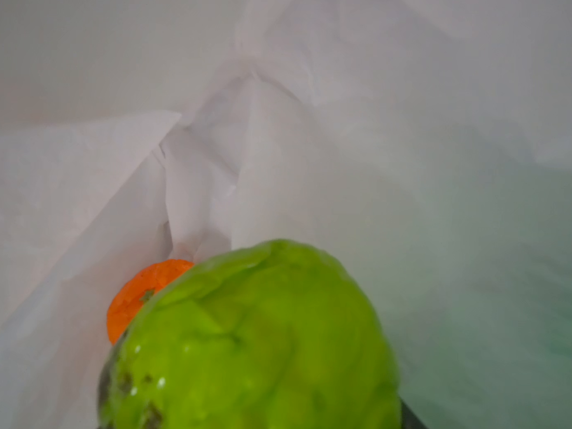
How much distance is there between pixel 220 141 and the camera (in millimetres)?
253

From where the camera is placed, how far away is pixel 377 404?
69 mm

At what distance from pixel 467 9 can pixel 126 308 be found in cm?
36.2

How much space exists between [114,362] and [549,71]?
0.335 meters

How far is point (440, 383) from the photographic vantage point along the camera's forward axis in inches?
6.92

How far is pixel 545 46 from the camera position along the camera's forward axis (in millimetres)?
246

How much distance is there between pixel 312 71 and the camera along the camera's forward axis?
26.4 cm

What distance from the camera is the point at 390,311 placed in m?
0.191

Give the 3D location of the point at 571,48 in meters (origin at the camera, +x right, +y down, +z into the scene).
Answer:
(0.223, -0.122, 0.243)

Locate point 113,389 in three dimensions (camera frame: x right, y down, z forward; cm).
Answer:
(-4.3, 4.0, 6.3)

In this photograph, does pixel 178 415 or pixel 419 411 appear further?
pixel 419 411

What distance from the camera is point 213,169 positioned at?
0.239 metres

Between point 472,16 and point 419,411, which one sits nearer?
point 419,411

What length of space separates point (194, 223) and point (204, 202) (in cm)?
1.9

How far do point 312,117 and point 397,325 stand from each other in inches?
6.66

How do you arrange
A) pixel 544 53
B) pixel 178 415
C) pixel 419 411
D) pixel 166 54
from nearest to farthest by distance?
pixel 178 415 → pixel 419 411 → pixel 544 53 → pixel 166 54

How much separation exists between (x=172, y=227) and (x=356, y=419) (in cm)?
18.8

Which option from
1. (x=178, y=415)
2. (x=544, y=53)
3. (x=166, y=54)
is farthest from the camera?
(x=166, y=54)

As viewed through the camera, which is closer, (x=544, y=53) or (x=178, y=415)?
(x=178, y=415)

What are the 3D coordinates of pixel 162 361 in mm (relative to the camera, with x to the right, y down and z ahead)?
(-29, 32, 60)

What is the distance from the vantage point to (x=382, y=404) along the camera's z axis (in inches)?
2.93

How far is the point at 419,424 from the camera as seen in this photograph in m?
0.068

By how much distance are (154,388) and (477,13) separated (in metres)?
0.348
